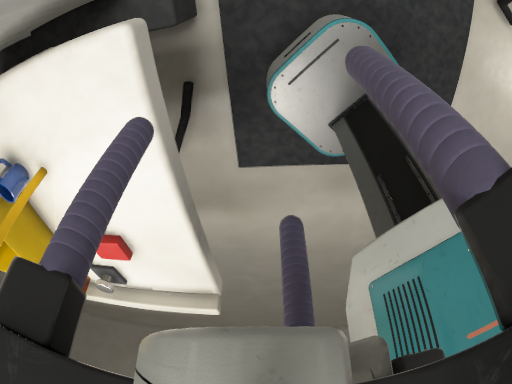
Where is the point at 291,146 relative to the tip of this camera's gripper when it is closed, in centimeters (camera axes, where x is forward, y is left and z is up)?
(123.4, -18.9, 21.9)

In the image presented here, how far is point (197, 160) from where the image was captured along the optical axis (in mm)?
1462

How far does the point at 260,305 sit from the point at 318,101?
9.043 feet

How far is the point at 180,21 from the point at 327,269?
2.319 meters

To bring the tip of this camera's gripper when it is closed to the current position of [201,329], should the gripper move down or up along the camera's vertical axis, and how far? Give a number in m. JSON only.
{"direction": "down", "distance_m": 0.052}

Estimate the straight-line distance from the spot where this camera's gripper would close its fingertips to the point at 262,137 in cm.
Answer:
122.5

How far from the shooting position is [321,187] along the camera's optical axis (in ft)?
5.255

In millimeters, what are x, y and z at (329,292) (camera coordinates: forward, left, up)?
(2763, -857, -1171)

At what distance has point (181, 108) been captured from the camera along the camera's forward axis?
1.162m

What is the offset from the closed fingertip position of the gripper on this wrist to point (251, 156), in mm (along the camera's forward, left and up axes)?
(1284, 28, 170)

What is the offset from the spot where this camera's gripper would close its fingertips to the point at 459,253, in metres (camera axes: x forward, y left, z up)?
(0.110, -0.254, -0.105)

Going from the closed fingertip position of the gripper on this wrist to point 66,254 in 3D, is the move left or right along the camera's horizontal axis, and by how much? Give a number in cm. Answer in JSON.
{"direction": "left", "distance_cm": 6.1}

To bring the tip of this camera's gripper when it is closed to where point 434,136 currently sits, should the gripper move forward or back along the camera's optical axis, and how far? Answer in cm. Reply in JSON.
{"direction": "back", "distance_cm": 9.2}

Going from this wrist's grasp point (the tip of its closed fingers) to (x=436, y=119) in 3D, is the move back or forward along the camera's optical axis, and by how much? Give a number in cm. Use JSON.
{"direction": "back", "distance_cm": 9.1}

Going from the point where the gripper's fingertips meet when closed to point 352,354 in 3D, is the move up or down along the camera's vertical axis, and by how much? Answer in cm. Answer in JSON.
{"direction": "down", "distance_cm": 6.8}

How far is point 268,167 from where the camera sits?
58.88 inches

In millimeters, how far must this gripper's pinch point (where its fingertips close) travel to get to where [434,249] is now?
292

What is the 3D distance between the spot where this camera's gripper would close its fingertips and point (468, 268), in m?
0.297

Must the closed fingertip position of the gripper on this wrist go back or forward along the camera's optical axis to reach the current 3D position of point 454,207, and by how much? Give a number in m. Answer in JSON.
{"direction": "back", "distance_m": 0.099}

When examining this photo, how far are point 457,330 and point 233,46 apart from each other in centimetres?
117.2
